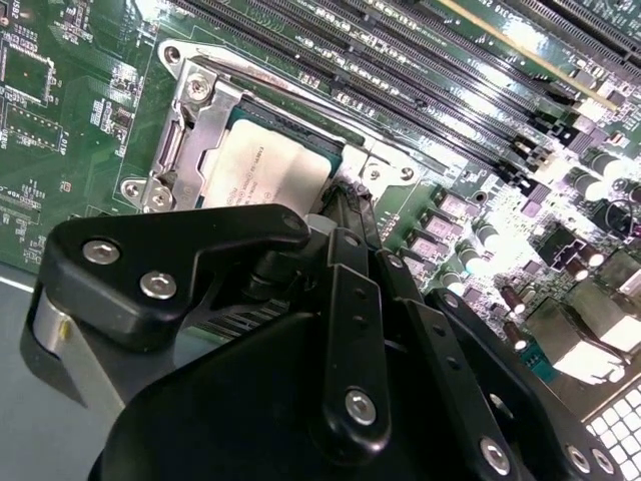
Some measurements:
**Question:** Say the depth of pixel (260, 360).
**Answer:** 7.4 centimetres

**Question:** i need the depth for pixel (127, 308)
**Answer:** 6.8 centimetres

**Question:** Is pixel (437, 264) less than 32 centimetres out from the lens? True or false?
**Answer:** true

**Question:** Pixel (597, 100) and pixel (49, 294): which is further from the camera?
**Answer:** pixel (597, 100)

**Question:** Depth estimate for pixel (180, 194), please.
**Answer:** 15.5 centimetres

